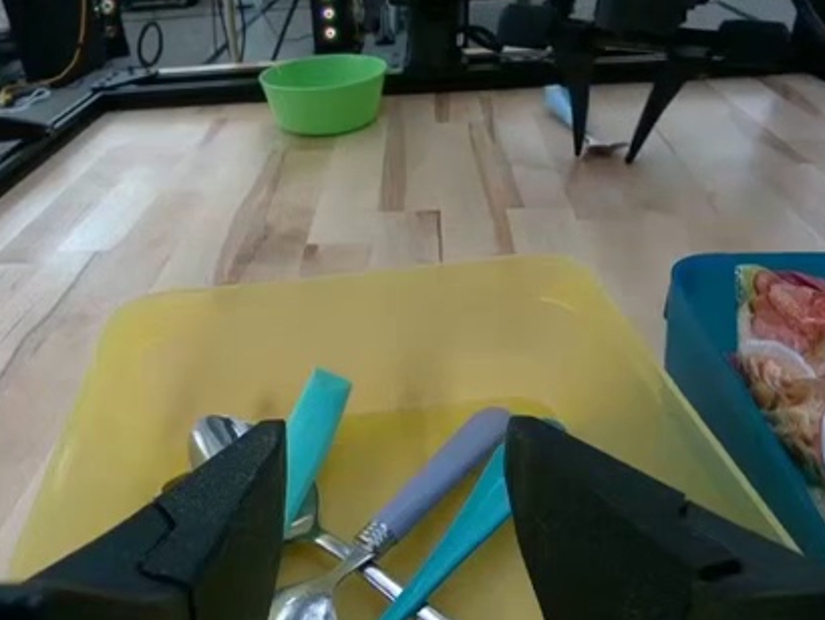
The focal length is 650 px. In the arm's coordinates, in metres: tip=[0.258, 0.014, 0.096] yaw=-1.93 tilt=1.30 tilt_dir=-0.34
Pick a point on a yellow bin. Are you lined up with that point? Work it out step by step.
Yellow bin: pixel (463, 337)
Where the gripper would land if lowered straight down: below the picture
Gap right in the picture ≈ 0.035 m
Gap up in the picture ≈ 0.137 m
Picture right, in the arm's axes = (cos(yaw), sin(yaw)) = (cos(-1.93), sin(-1.93)) = (-0.352, -0.936)
Picture up, in the arm's axes = (-sin(yaw), cos(yaw)) = (0.936, -0.352)
Move = gap right × picture right + gap up × picture up = 0.035 × (-0.352, -0.936) + 0.137 × (0.936, -0.352) = (0.116, -0.081) m
Target = tip + move = (0.258, 0.014) + (0.116, -0.081) = (0.374, -0.067) m
Distance to move = √(0.116² + (-0.081)²) = 0.141 m
Lined up (within 0.02 m)? 0.141 ≥ 0.02, so no
